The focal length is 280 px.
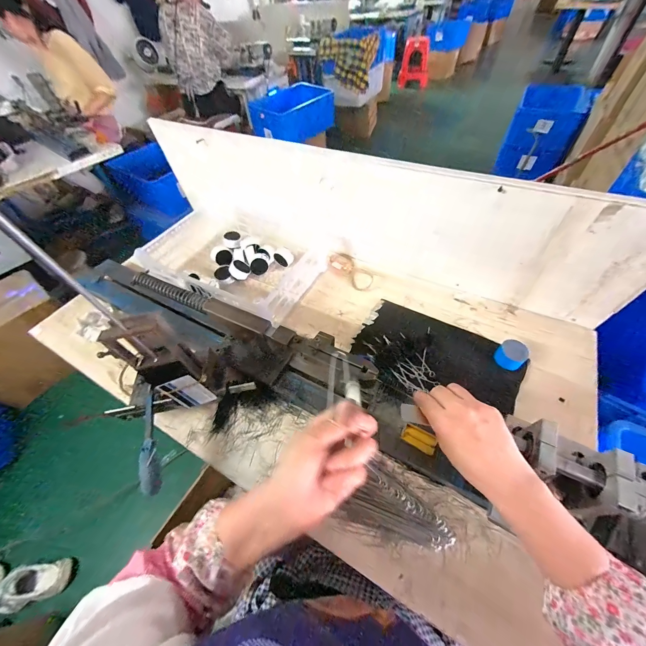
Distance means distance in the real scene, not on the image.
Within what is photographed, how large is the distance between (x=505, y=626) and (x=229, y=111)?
2.801m

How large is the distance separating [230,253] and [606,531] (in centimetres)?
88.4

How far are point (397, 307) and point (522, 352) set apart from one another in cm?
26.1

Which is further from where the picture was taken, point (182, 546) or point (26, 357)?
point (26, 357)

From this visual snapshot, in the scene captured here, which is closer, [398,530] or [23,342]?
[398,530]

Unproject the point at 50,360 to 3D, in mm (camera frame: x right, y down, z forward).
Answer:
(-1466, 204, 1492)

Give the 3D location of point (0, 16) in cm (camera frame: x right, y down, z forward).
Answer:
(-133.6, -126.9, 115.0)

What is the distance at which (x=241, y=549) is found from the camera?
27.1cm

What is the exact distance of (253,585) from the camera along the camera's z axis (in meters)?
0.432

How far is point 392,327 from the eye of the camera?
61.7 centimetres

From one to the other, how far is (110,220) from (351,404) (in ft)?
9.030

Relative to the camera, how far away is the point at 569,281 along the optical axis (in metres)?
0.550

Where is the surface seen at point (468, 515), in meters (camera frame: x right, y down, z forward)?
(0.218, 0.288, 0.415)

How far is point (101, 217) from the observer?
212.5cm

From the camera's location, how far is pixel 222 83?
1.942 metres

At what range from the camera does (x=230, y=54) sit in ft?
5.961

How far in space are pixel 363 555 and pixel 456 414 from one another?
10.44 inches

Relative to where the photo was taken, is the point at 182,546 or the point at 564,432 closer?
the point at 182,546

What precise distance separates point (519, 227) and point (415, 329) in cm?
26.9

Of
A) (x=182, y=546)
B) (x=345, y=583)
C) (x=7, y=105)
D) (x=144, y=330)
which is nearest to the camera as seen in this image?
(x=182, y=546)

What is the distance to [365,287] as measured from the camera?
2.294 feet

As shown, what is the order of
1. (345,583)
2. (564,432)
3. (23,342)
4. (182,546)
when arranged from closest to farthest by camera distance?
(182,546) → (345,583) → (564,432) → (23,342)

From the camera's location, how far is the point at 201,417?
536mm
